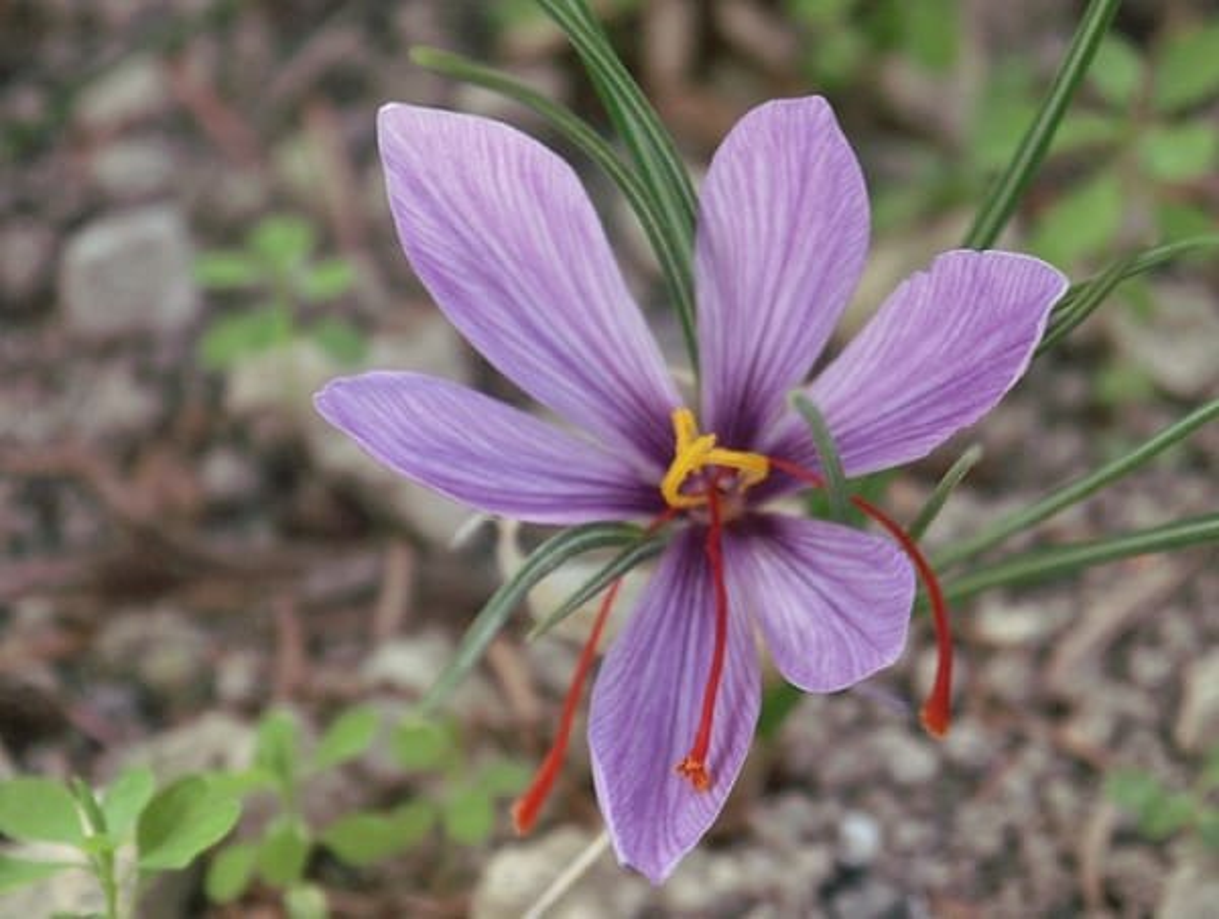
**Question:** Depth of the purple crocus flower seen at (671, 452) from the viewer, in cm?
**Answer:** Around 24.7 centimetres.

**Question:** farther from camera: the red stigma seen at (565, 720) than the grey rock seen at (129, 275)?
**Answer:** No.

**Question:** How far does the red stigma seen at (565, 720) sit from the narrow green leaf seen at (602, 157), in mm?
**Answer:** I get 47 millimetres.

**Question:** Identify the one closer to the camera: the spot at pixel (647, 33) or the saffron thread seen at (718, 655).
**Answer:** The saffron thread seen at (718, 655) is nearer the lens.

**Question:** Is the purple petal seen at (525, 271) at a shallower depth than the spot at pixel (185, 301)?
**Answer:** Yes.

